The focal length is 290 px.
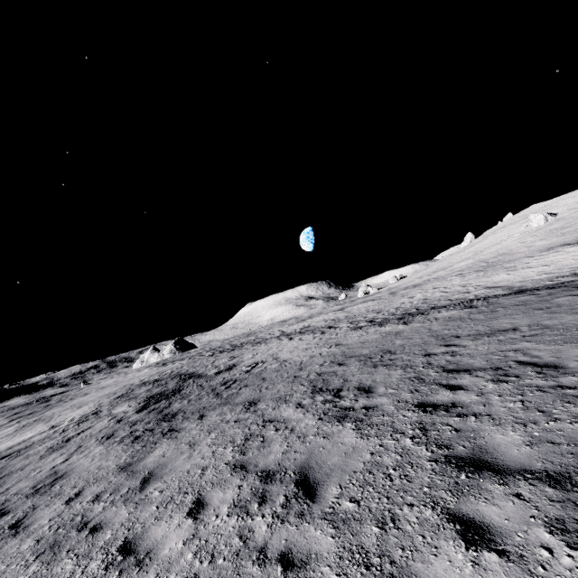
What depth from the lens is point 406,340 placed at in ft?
43.4

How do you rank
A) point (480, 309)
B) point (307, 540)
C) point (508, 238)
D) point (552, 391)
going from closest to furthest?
1. point (307, 540)
2. point (552, 391)
3. point (480, 309)
4. point (508, 238)

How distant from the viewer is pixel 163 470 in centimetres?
678

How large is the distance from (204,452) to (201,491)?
1909 mm

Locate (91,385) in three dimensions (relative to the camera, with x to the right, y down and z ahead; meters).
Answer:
(-37.23, 18.15, 54.53)

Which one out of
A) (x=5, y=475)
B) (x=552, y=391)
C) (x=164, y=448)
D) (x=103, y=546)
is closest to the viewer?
(x=103, y=546)

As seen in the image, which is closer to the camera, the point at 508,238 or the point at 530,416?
the point at 530,416

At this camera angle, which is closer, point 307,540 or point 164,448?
point 307,540

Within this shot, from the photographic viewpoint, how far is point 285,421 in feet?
25.1

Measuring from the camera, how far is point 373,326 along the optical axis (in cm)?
2119

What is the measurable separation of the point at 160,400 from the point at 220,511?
1368cm

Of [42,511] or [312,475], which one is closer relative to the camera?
[312,475]

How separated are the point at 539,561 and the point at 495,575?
42cm

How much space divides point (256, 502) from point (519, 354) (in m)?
7.31

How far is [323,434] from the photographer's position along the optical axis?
20.4 ft

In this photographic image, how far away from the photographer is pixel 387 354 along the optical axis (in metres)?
11.6

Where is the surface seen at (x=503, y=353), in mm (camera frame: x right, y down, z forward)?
(5862, 1765, 7898)

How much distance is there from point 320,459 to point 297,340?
21.4 metres

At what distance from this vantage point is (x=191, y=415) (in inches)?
434

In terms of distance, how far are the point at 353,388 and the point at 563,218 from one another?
5643 centimetres

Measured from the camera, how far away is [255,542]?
3750 mm

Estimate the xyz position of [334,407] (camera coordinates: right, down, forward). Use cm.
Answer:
(120, 312, 758)

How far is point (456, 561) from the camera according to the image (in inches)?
109
